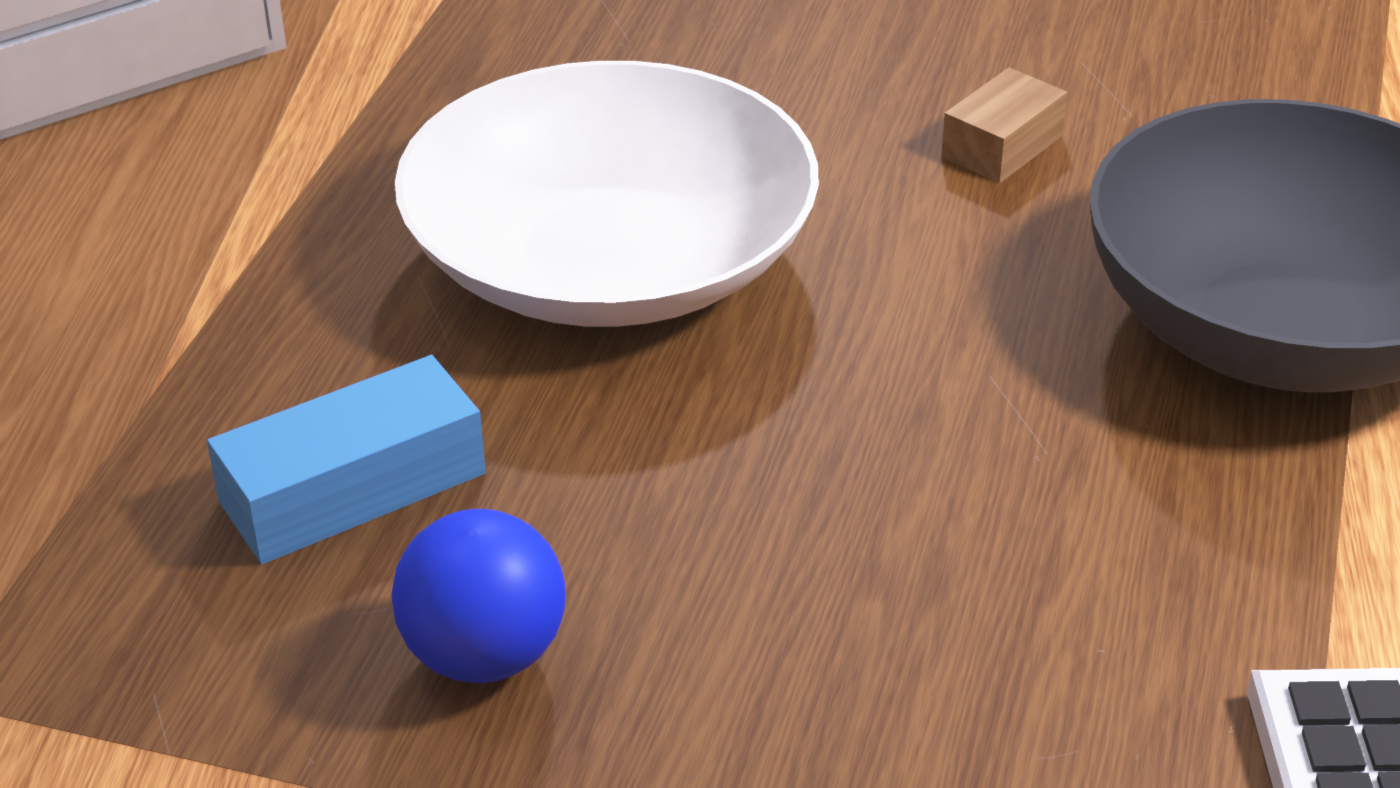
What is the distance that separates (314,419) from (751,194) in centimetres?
22.7

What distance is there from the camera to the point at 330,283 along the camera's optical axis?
35.47 inches

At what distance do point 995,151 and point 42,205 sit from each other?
1.707 metres

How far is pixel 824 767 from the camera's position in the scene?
705 millimetres

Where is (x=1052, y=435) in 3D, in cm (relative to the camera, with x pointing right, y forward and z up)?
(13.2, 82.7, -1.6)

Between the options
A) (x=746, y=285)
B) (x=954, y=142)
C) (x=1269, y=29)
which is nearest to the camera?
(x=746, y=285)

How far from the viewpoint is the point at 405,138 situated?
98.2 cm

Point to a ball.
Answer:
[478,596]

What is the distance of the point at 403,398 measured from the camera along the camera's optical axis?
0.798m

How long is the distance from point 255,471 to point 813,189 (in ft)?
0.830

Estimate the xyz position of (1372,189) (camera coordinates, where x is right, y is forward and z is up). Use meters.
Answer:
(0.275, 0.903, 0.084)

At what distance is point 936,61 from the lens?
102.9cm

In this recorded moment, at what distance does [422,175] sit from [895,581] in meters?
0.275

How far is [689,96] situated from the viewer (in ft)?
3.114

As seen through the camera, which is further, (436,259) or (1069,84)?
(1069,84)

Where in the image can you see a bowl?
(1260, 239)

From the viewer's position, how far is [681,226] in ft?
3.028

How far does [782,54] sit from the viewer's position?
1.034m

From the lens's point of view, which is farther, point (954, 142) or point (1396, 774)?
point (954, 142)
